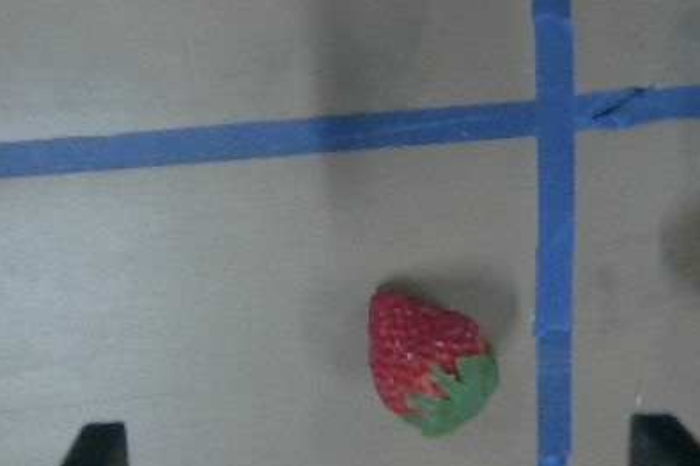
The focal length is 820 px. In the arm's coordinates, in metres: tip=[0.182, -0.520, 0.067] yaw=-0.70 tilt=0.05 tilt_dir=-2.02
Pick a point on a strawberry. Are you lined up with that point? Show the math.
Strawberry: pixel (433, 358)
Going straight down, the gripper lands at: (353, 308)
Error right in the picture: about 0.019 m
Error up in the picture: about -0.004 m
Picture right, in the arm's axes = (cos(yaw), sin(yaw)) = (cos(-0.70), sin(-0.70)) = (0.765, -0.644)
Picture up, in the arm's axes = (-sin(yaw), cos(yaw)) = (0.644, 0.765)
Move = error right * picture right + error up * picture up = 0.019 * (0.765, -0.644) + (-0.004) * (0.644, 0.765) = (0.012, -0.015) m
New position = tip + move = (0.182, -0.520) + (0.012, -0.015) = (0.194, -0.535) m
Distance to move = sqrt(0.012^2 + (-0.015)^2) = 0.019 m
Lined up (within 0.02 m)? 0.019 < 0.02, so yes
